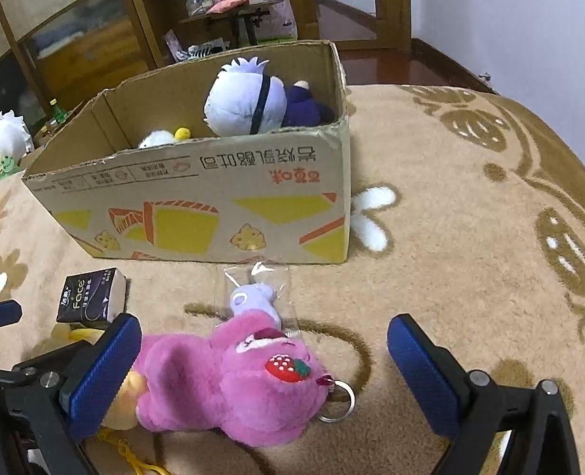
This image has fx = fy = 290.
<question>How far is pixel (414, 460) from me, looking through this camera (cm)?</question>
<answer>12 cm</answer>
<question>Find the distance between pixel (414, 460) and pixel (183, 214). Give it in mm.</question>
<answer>202 mm</answer>
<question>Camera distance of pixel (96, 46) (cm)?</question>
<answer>95 cm</answer>
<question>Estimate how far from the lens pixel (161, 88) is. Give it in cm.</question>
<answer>24 cm</answer>
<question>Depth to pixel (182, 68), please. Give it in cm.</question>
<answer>22 cm</answer>
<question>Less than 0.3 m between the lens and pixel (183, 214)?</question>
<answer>yes</answer>
